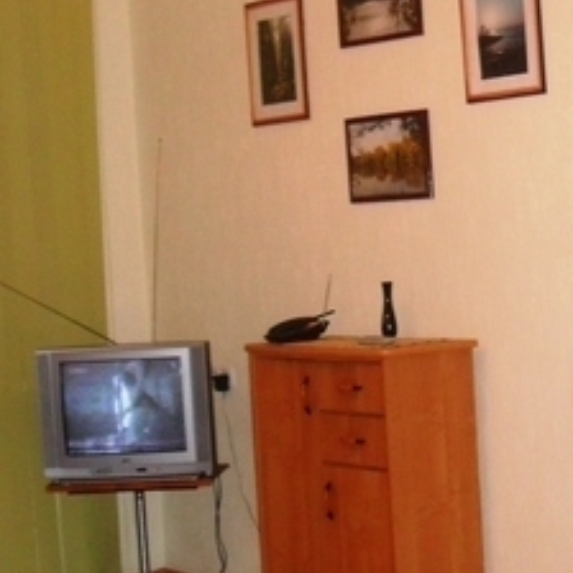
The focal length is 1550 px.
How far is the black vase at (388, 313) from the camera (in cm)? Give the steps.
Opposite edges: (389, 280), (389, 339)
Physical size ≈ 18.8 cm
Size in pixels = 339 - 280 = 59 px
Distance from the camera = focal length × physical size / size in pixels = 1550 × 18.8 / 59 = 493.9 cm
